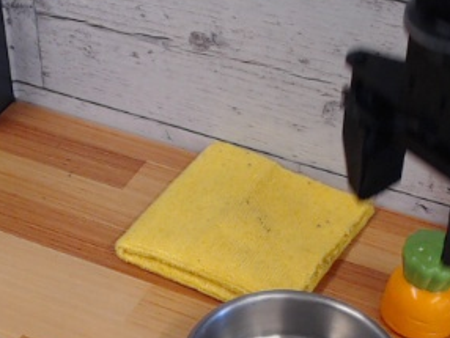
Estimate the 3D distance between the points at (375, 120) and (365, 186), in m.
0.038
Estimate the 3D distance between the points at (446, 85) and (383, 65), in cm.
4.9
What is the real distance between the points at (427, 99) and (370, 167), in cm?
6.2
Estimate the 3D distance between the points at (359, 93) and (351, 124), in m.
0.013
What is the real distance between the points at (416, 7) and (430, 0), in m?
0.007
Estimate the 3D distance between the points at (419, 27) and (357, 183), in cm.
10.4
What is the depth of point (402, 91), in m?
0.378
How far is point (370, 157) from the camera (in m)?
0.420
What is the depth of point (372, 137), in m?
0.410
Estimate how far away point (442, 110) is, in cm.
36.2
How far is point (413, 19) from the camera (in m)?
0.340
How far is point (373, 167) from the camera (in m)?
0.426
